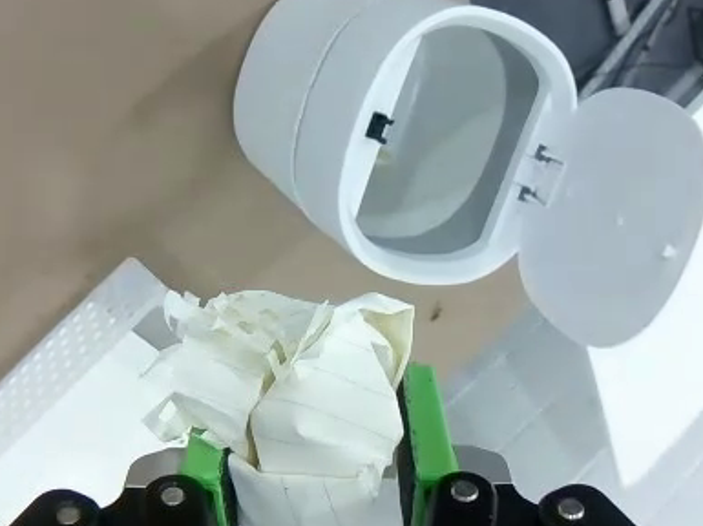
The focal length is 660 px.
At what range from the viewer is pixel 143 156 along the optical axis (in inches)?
14.18

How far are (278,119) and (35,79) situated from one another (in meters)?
0.133

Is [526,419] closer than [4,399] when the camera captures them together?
No

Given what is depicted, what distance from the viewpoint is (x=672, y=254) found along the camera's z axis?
0.788 ft

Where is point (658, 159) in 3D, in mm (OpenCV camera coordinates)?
(130, -42, 257)

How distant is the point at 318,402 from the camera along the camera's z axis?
0.379 ft

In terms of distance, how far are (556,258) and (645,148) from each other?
2.78 inches

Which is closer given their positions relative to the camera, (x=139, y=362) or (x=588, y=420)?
(x=139, y=362)

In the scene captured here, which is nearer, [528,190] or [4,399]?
[528,190]

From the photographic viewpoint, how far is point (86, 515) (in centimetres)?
9.3

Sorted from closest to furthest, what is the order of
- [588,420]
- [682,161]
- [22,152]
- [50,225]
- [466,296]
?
1. [682,161]
2. [22,152]
3. [50,225]
4. [466,296]
5. [588,420]

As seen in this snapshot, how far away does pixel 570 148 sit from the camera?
31.4 cm

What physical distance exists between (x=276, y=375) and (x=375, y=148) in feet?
0.578

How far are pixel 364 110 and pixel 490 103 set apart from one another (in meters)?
0.120

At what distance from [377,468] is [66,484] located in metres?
0.403

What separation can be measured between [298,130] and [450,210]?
4.72 inches

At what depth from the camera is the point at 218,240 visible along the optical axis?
0.408 m

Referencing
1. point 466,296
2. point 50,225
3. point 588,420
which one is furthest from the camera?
point 588,420

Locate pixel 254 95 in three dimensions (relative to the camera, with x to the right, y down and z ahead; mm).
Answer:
(-51, -88, 340)

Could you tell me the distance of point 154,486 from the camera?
0.335 feet

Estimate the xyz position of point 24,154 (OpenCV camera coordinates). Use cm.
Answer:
(-17.7, -5.7, 32.6)

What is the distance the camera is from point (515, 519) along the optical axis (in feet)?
0.322

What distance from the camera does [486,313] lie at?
56.6cm
